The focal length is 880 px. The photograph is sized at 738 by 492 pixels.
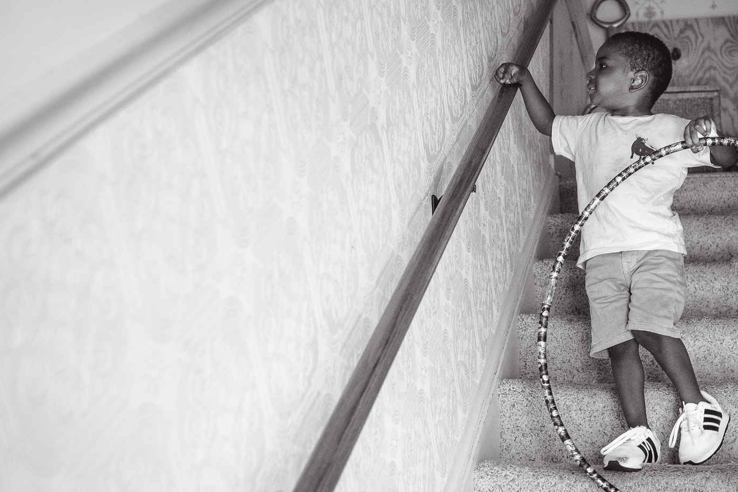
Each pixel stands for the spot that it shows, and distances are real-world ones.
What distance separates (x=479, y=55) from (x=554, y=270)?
1.87 ft

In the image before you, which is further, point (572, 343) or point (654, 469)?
point (572, 343)

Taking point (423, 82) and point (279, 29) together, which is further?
point (423, 82)

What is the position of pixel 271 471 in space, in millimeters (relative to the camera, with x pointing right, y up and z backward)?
(-110, -257, -1027)

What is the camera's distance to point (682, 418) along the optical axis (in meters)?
2.01

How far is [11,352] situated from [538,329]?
1.75 metres

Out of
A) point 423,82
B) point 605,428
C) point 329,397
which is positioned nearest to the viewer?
point 329,397

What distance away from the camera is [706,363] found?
2320 mm

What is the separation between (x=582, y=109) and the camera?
3829mm

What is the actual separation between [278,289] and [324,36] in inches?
14.8

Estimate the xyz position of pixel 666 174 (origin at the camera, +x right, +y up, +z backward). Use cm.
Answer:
(81, 20, -236)

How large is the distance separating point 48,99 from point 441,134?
1.23m

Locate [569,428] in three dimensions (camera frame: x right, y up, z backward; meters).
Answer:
(0.50, -0.46, -2.21)

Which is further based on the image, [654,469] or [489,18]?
[489,18]

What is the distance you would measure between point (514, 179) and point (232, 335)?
5.79 ft

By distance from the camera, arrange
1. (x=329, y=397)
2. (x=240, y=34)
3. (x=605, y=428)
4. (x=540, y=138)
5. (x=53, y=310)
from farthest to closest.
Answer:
(x=540, y=138) → (x=605, y=428) → (x=329, y=397) → (x=240, y=34) → (x=53, y=310)

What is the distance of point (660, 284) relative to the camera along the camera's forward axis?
221 cm

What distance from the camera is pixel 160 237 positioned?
83 centimetres

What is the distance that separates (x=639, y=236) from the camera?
231 centimetres

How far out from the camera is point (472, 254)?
2.06 meters

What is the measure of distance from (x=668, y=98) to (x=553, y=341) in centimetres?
233

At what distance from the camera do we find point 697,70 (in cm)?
438

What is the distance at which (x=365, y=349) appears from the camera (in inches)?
49.7
